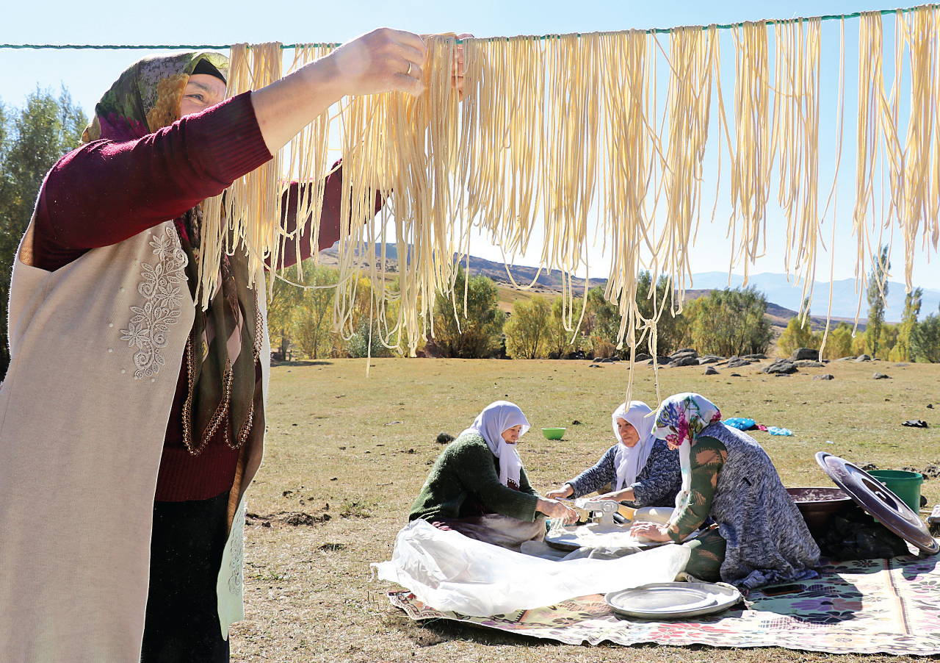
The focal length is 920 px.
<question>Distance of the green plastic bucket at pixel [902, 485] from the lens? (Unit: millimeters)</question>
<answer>4566 millimeters.</answer>
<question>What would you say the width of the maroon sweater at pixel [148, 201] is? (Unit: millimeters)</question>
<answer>613 millimeters.</answer>
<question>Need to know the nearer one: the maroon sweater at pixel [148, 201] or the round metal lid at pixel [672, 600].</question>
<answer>The maroon sweater.</answer>
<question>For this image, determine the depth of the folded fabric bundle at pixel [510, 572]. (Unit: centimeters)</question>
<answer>369.7 centimeters.</answer>
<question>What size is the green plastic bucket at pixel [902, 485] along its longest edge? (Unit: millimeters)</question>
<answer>272 millimeters.</answer>
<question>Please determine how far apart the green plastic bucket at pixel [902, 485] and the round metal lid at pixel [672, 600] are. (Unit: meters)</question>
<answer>1.663 meters.</answer>
